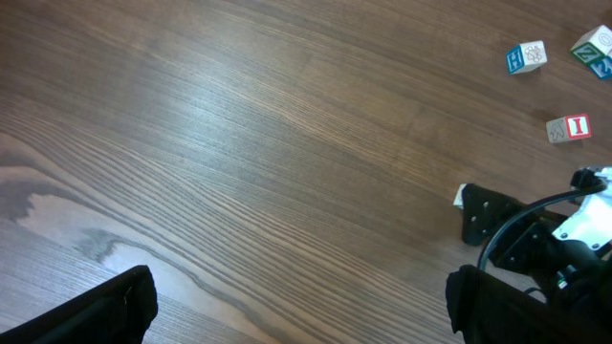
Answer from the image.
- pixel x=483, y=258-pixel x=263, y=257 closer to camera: Pixel x=483, y=258
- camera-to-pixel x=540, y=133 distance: 42.2cm
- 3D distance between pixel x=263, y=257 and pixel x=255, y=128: 17.1cm
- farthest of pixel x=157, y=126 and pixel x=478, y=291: Pixel x=157, y=126
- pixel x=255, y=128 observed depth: 41.8cm
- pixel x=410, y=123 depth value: 42.2cm
